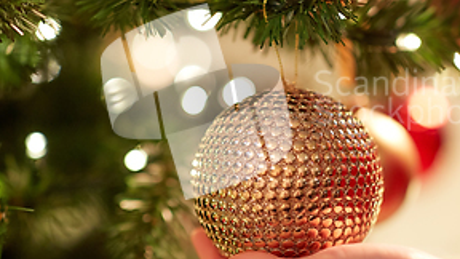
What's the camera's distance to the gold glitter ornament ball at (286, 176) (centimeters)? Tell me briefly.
The distance from the camera to the gold glitter ornament ball at (286, 176) is 22.1 cm.
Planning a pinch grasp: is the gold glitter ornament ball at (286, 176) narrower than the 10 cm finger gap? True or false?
True.
